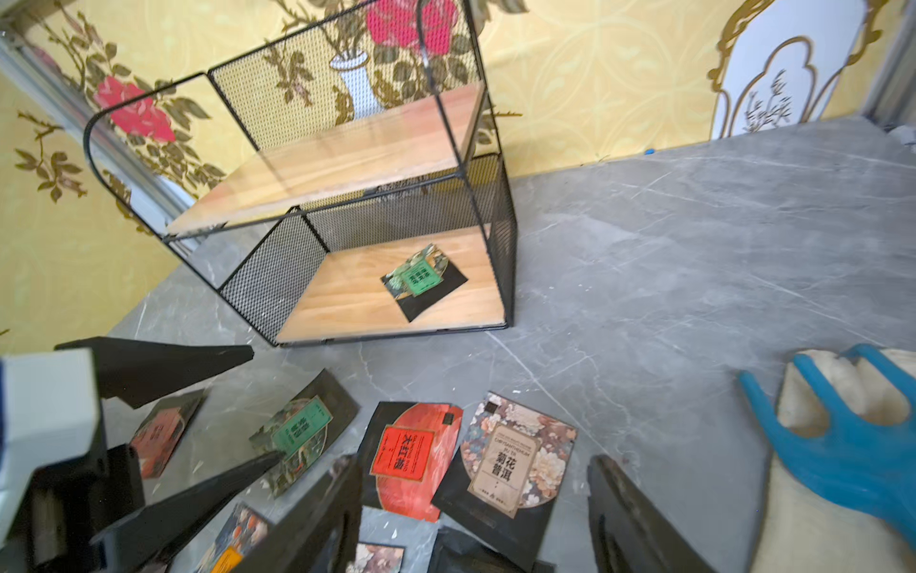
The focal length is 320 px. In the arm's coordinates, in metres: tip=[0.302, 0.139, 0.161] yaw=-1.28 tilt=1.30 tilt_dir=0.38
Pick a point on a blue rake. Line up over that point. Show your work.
Blue rake: pixel (818, 460)
Spot straight below the gripper: (543, 568)
Error right in the picture ~ 0.157 m
Error up in the picture ~ 0.034 m
Picture right, in the arm's axes = (cos(yaw), sin(yaw)) = (cos(-1.28), sin(-1.28)) = (0.287, -0.958)
Picture up, in the arm's axes = (-sin(yaw), cos(yaw)) = (0.958, 0.287)
Move = error right * picture right + error up * picture up = 0.157 * (0.287, -0.958) + 0.034 * (0.958, 0.287) = (0.078, -0.141) m
Goal = tip + move = (0.302, 0.139) + (0.078, -0.141) = (0.380, -0.002) m
Distance to move = sqrt(0.078**2 + (-0.141)**2) = 0.161 m
Lined up to begin with (within 0.02 m)? 0.161 >= 0.02, so no
